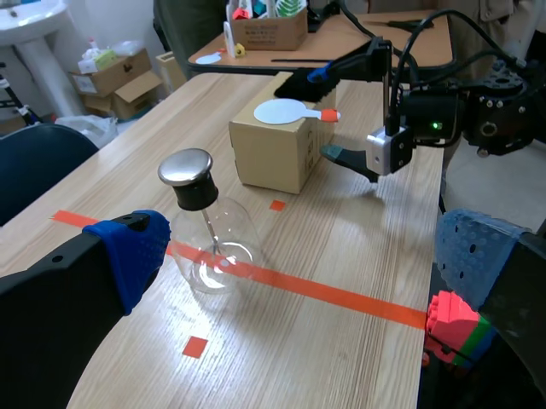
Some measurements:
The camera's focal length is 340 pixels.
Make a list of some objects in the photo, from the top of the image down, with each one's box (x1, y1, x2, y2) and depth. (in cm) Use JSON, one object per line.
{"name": "white sink", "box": [0, 0, 83, 117], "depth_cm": 176.5}
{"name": "red toy block", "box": [232, 8, 250, 20], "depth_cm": 90.8}
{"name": "brown cardboard box", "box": [229, 9, 308, 50], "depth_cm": 89.4}
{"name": "white plastic bag", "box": [111, 40, 144, 57], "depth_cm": 216.3}
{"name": "yellow toy", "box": [235, 43, 246, 58], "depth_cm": 91.3}
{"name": "brown cardboard box", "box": [70, 49, 151, 97], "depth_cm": 202.1}
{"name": "white paddle", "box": [195, 51, 222, 65], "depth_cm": 92.4}
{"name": "brown cardboard box", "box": [156, 52, 187, 95], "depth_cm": 195.6}
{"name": "brown cardboard box", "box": [83, 71, 162, 119], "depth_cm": 215.6}
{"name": "brown cardboard box", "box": [229, 72, 335, 193], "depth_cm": 45.0}
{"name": "white paddle", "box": [254, 99, 340, 124], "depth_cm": 45.3}
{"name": "white plastic bag", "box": [55, 115, 118, 149], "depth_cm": 202.7}
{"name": "black chair", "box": [0, 124, 98, 227], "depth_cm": 57.8}
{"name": "clear glass bottle", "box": [158, 148, 263, 293], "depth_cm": 33.6}
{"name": "red toy block", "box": [425, 291, 480, 363], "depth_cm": 29.4}

